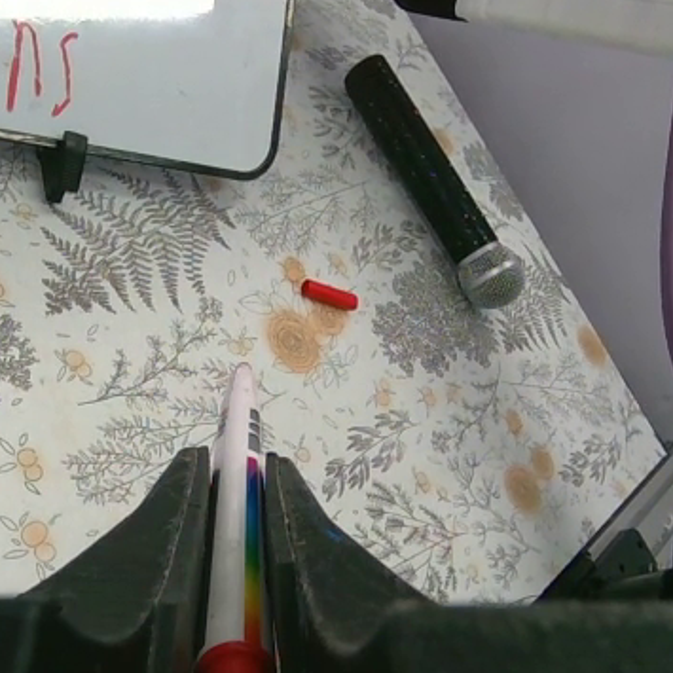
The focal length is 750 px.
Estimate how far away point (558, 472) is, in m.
0.592
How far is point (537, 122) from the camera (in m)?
0.739
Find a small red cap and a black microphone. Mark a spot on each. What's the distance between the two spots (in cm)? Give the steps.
Small red cap: pixel (236, 672), depth ≈ 8.8 cm
Black microphone: pixel (490, 268), depth ≈ 57.7 cm
Difference across the image ≈ 22.7 cm
Depth difference = 57.7 - 8.8 = 48.9 cm
Straight-line distance = √(difference across the image² + depth difference²) = √(22.7² + 48.9²) = 53.9 cm
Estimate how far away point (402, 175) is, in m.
0.612
